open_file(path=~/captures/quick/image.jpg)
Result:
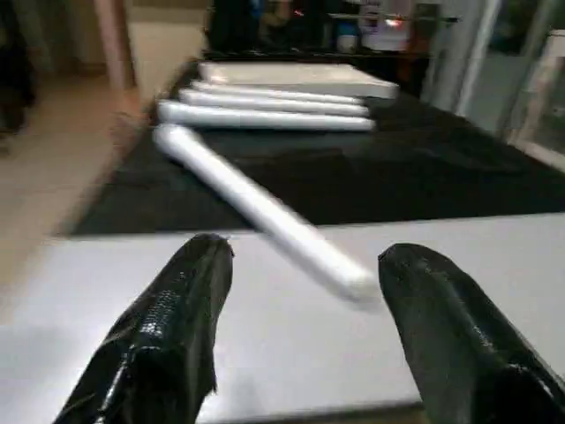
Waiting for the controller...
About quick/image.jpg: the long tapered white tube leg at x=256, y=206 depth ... 349mm
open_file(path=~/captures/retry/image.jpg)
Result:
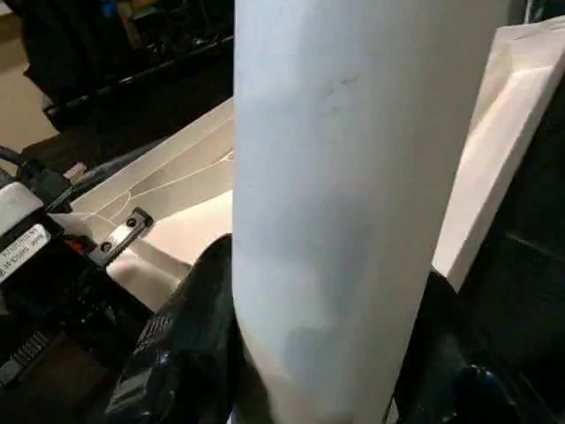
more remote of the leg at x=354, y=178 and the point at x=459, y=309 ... the point at x=459, y=309
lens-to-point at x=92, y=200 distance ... 350mm
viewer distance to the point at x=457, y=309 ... 72mm
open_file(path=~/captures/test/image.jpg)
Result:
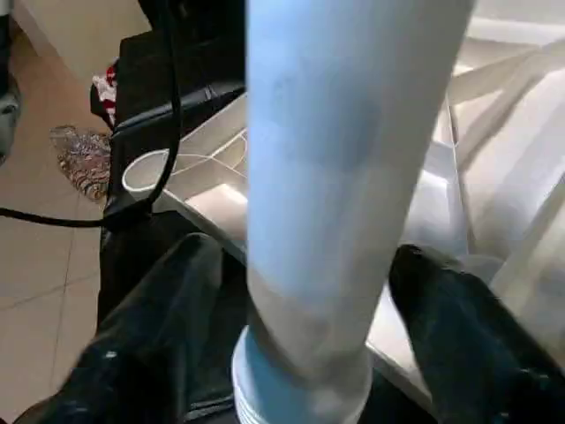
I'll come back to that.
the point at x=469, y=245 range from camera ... 224mm
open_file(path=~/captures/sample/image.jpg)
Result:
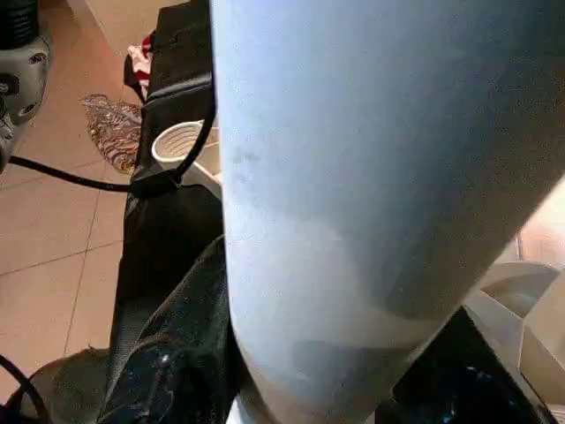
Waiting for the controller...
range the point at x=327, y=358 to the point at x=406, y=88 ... 47mm
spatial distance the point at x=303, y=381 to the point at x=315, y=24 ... 62mm
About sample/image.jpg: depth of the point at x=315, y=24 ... 33mm
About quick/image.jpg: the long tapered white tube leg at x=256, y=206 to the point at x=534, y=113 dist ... 1413mm
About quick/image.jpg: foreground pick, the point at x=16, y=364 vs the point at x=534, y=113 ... the point at x=16, y=364
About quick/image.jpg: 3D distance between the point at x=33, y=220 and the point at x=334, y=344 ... 1798mm
